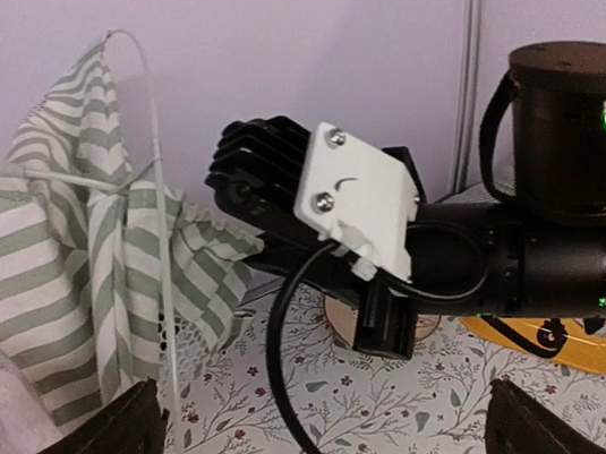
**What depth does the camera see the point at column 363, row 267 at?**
13.1 cm

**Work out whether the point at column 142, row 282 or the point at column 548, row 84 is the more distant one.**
The point at column 142, row 282

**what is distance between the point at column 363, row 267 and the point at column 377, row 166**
3.8 cm

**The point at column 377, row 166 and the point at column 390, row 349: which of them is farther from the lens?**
The point at column 390, row 349

